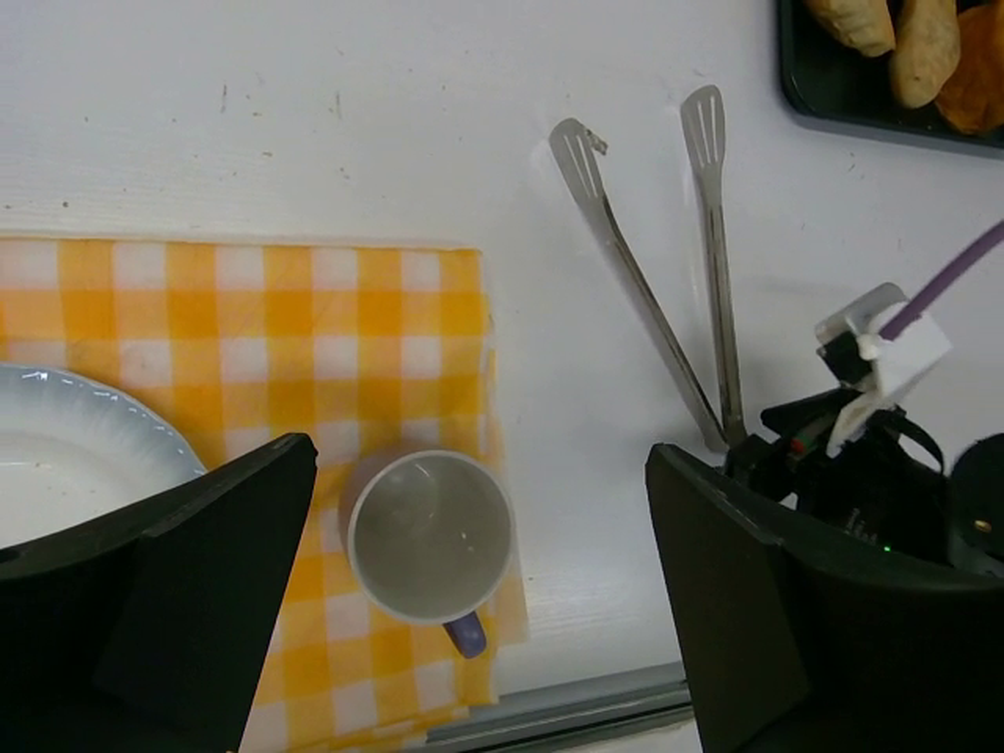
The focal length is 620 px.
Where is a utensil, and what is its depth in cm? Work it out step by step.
Position in the image: (702, 113)
Endpoints: (701, 89), (725, 436)
Span in pixels = √((725 − 701)² + (436 − 89)²) = 348 px
True span ≈ 26.8 cm
Depth = focal length × true span / span in pixels = 620 × 26.8 / 348 = 47.7 cm
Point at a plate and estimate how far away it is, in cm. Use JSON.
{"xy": [85, 451], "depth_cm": 29.9}
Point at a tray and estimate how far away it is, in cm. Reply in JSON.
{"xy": [832, 82], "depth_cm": 51.0}
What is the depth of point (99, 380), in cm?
31.6
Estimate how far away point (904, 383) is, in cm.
28.5
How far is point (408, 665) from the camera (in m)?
0.373
